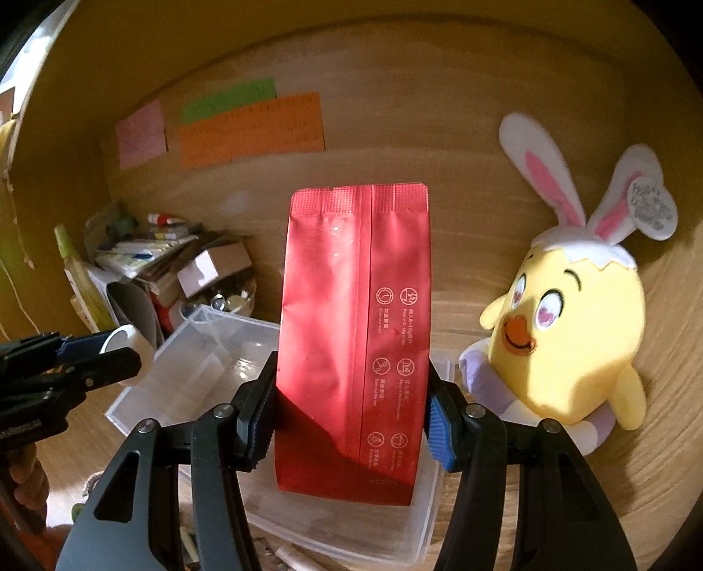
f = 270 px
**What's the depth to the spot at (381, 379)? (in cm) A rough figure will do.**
9

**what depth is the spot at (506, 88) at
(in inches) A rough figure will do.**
6

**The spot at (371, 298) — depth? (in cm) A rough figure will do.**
9

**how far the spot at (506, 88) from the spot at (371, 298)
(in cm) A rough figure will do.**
23

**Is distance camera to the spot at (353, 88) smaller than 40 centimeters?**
yes

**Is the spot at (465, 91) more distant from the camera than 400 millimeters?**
no

